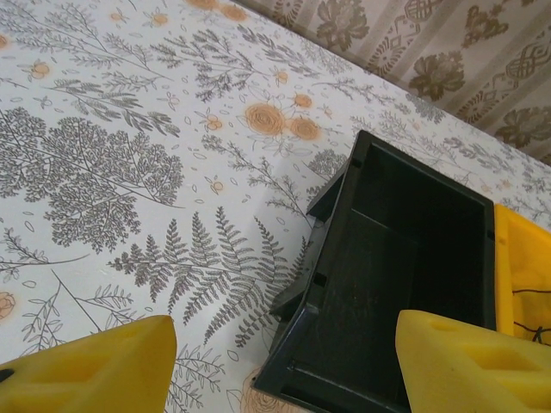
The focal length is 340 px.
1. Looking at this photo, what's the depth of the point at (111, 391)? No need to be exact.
Around 62 mm.
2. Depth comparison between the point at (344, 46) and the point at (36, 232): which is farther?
Farther: the point at (344, 46)
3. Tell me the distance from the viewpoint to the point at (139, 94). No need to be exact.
The depth is 295 mm.
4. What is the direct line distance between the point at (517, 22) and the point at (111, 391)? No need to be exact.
Around 477 mm, point to point.
